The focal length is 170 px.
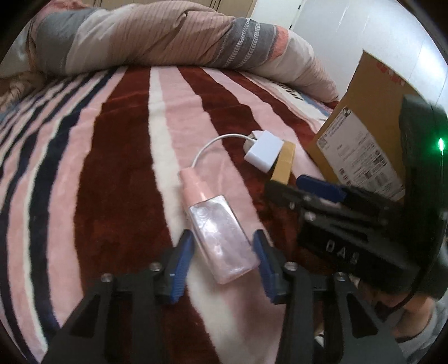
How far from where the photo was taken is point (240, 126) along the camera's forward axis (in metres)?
0.217

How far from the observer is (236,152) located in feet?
0.608

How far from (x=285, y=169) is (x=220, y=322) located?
15.1 centimetres

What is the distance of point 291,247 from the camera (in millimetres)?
133

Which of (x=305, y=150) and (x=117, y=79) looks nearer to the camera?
(x=305, y=150)

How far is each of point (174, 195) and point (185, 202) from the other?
0.065ft

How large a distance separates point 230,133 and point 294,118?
169 millimetres

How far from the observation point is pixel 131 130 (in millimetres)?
166

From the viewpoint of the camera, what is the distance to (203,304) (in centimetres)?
9.2

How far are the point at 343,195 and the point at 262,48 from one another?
49.4 cm

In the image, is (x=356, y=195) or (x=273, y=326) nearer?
(x=273, y=326)

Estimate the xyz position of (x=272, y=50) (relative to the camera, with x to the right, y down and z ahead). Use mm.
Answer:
(153, -432, 384)

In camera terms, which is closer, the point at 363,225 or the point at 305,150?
the point at 363,225

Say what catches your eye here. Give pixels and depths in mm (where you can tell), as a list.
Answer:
- box [284, 165]: 173 mm
- clear pink spray bottle [217, 227]
- hub [264, 151]: 167 mm

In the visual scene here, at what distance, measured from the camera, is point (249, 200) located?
0.496ft

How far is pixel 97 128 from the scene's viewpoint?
154 mm

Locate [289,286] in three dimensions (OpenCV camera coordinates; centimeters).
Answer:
(3.1, 4.6, 6.7)

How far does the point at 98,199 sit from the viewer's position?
0.110 metres
